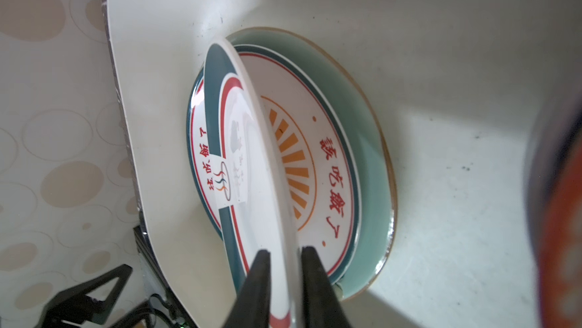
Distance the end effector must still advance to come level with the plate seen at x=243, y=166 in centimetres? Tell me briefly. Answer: Looks like 7.0 cm.
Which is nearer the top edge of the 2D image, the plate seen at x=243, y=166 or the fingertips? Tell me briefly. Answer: The plate seen at x=243, y=166 is nearer the top of the 2D image than the fingertips.
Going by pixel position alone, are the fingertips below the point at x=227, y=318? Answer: No.
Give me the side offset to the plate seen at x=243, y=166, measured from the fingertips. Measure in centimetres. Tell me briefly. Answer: It's 2.9 cm to the left.
